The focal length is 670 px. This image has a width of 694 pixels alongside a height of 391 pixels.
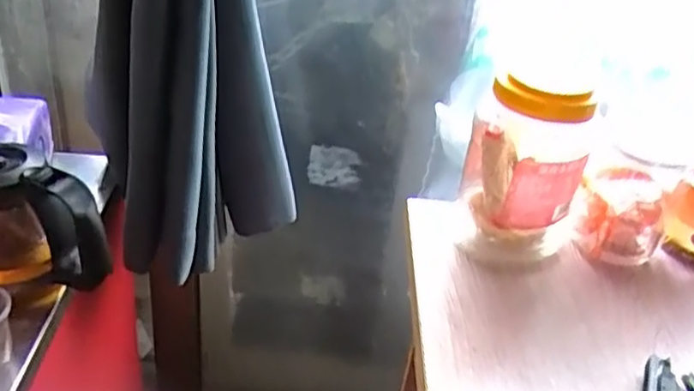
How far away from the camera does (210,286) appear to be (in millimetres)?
1218

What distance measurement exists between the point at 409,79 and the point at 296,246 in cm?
45.4

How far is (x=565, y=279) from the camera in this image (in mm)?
597

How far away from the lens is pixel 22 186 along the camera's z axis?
55.6 cm

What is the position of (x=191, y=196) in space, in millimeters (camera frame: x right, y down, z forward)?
(-155, 1, 673)

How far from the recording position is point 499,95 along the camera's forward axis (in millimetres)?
531

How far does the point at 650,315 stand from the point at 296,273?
34.44 inches

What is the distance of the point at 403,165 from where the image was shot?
104.9 centimetres

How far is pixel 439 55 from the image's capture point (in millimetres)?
996

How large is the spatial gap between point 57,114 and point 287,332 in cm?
64.9

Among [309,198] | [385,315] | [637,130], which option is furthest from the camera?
[309,198]

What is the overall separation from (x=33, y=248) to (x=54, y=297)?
0.161ft

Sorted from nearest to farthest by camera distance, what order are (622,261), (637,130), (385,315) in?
(622,261)
(637,130)
(385,315)

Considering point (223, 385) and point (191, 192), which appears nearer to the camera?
point (191, 192)

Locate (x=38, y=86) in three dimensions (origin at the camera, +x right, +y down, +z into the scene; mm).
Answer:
(-484, -171, 1055)

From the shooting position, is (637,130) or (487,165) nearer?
(487,165)

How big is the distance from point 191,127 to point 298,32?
17.36 inches

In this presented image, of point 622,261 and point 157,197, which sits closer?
point 622,261

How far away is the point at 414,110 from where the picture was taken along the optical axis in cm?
96.9

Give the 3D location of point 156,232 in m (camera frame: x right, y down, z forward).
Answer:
(-0.200, 0.039, 0.705)

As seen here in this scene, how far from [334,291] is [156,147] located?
32.57 inches

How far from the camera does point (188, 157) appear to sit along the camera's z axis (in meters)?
0.636

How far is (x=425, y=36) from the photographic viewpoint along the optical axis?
3.098 ft
